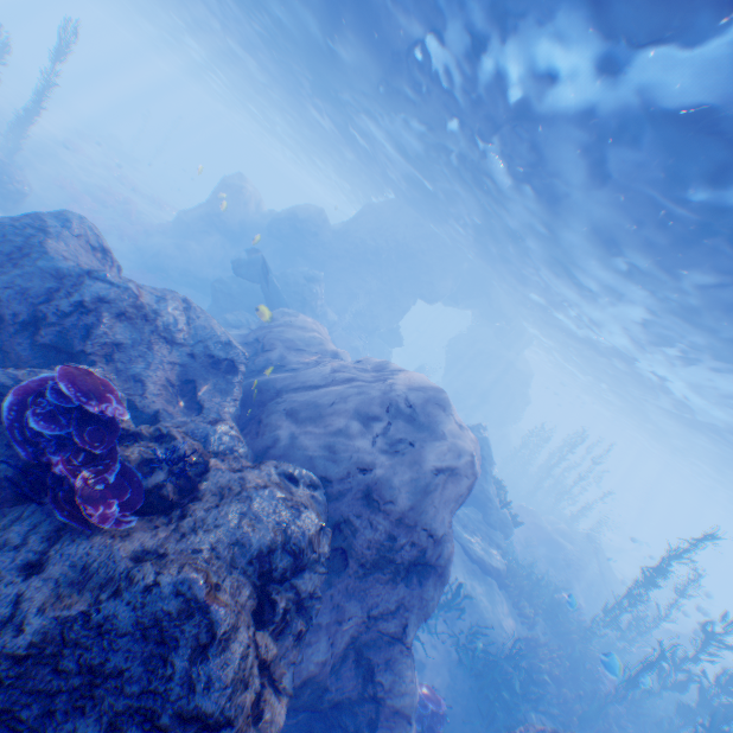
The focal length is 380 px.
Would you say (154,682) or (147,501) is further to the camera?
(147,501)

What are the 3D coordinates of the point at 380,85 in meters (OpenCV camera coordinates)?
(0.53, -10.96, 14.87)

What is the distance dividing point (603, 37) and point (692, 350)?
1399 centimetres

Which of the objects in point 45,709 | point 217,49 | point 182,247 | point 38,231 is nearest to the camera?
point 45,709

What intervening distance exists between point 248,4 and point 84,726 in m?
23.6

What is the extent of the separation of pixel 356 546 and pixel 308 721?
3472 millimetres

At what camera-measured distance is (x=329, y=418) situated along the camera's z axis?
292 inches

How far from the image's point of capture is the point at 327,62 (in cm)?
1632

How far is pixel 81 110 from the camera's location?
178 feet

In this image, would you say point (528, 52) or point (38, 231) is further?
point (528, 52)

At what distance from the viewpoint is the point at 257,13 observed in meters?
17.0

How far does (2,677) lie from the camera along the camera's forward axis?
2.62 m

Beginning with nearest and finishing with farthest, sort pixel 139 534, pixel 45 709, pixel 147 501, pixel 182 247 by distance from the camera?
pixel 45 709 → pixel 139 534 → pixel 147 501 → pixel 182 247

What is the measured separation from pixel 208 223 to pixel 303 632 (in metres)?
27.1

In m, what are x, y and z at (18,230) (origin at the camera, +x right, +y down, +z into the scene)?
(-6.80, -2.65, 7.40)

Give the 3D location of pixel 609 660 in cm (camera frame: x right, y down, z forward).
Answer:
(623, 755, 975)

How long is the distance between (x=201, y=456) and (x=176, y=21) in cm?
3814

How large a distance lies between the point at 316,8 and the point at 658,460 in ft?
225

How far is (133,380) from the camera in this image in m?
6.77

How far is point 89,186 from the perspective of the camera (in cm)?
2682

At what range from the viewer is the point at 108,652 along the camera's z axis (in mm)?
2914

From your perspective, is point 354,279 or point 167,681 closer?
point 167,681

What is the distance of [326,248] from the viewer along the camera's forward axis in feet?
90.8
